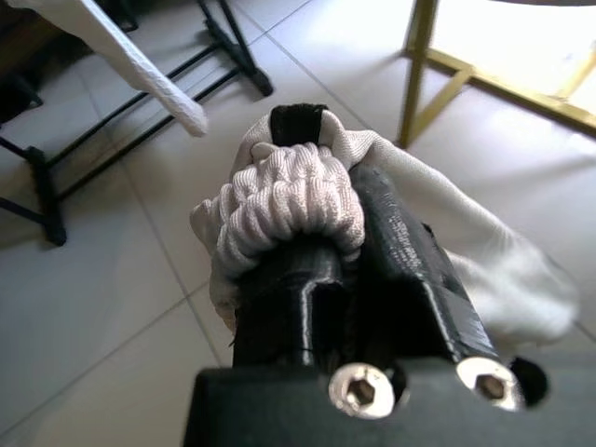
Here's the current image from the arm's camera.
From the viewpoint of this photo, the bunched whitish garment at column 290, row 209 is 6 centimeters away.
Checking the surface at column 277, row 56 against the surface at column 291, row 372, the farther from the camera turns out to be the surface at column 277, row 56.
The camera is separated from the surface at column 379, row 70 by 99 centimeters.
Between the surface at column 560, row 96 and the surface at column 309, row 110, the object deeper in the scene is the surface at column 560, row 96.
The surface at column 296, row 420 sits 6 centimeters from the camera.
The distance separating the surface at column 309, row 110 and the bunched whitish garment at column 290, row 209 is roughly 4 centimeters.
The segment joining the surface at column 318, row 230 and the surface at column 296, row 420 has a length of 3 centimeters.
